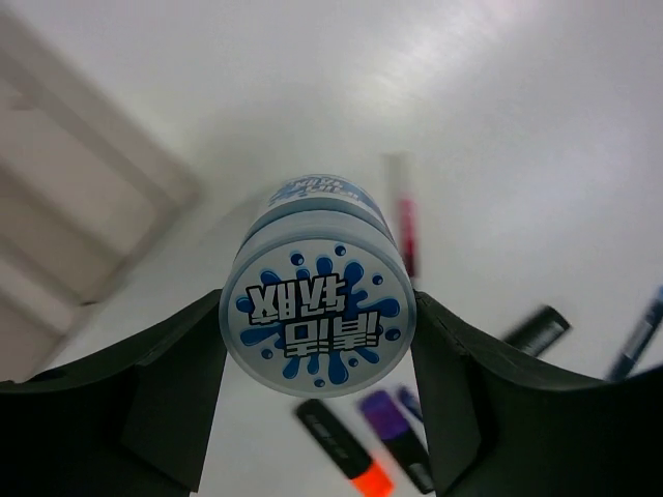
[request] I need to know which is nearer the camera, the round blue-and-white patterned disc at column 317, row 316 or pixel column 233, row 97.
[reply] round blue-and-white patterned disc at column 317, row 316
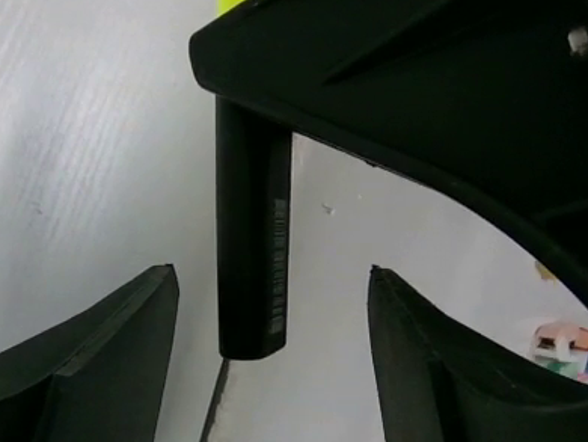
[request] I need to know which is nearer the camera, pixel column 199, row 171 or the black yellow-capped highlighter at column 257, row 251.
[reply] black yellow-capped highlighter at column 257, row 251
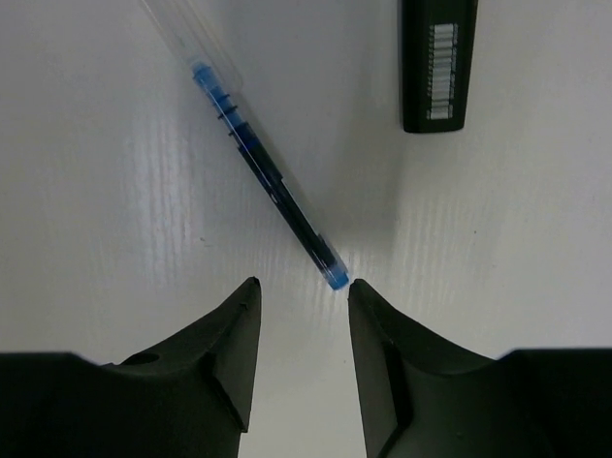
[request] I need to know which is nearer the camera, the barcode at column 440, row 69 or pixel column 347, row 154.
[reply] barcode at column 440, row 69
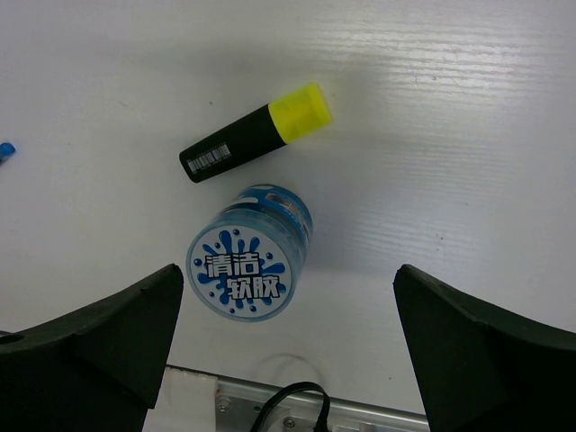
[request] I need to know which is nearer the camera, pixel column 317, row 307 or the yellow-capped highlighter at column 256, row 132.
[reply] yellow-capped highlighter at column 256, row 132
